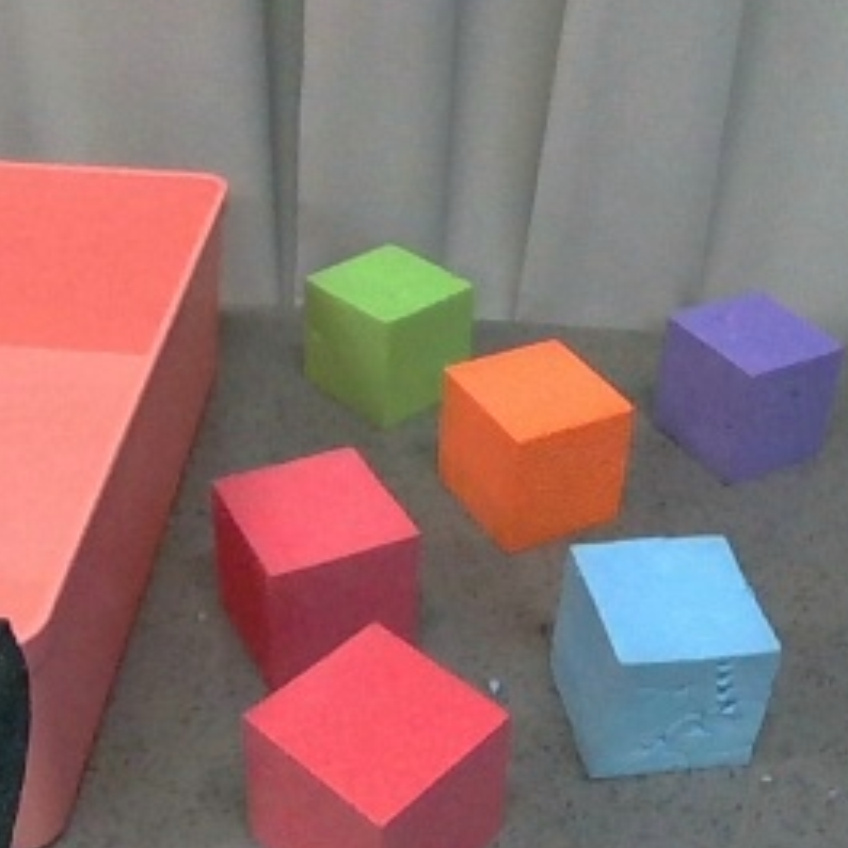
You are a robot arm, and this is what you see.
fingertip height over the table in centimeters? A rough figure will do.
27 cm.
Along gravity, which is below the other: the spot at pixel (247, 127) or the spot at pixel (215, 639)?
The spot at pixel (215, 639).
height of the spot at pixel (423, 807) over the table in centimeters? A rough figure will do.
5 cm.
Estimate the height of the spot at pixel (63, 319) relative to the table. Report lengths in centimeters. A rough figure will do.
2 cm.
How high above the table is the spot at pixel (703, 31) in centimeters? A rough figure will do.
17 cm.
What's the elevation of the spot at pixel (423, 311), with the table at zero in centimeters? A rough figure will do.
6 cm.
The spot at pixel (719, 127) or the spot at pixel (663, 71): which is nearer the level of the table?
The spot at pixel (719, 127).
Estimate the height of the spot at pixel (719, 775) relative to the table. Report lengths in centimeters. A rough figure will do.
0 cm.
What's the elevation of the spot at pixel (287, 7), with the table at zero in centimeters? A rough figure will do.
17 cm.
